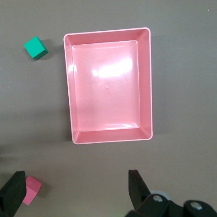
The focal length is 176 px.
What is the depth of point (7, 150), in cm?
64.7
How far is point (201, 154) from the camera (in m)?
0.627
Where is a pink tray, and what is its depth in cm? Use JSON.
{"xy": [108, 33], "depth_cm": 49.7}
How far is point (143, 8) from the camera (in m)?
0.556
